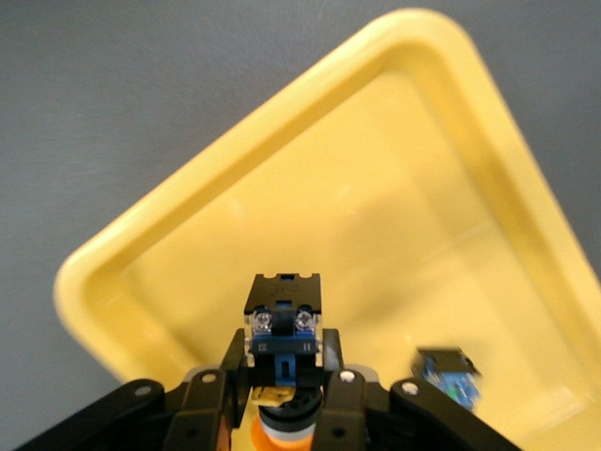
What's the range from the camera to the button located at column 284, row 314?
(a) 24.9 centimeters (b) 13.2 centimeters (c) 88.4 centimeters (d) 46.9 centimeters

(b)

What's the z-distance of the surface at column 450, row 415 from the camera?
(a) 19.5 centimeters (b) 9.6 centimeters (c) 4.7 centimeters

(b)

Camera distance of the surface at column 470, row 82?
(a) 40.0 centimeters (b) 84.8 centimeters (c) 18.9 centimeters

(c)

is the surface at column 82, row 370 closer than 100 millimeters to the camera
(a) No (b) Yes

(a)

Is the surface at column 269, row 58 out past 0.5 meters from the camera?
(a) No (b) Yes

(a)

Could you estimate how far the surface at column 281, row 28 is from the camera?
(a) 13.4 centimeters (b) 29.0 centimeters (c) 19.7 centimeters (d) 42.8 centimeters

(c)

